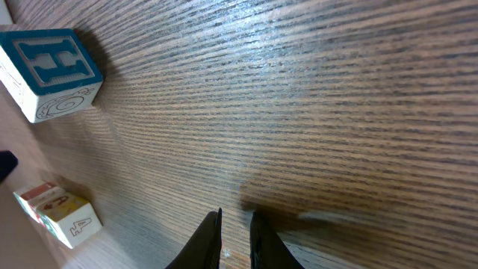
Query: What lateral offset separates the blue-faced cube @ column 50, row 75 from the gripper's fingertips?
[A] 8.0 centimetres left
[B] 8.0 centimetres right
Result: [A] 8.0 centimetres left
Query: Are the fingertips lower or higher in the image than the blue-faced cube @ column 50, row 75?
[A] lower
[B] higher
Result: [A] lower
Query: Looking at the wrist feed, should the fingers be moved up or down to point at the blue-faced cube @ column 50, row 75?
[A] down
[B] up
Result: [B] up
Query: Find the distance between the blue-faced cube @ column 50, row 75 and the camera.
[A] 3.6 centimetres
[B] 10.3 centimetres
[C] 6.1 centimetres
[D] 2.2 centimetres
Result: [B] 10.3 centimetres
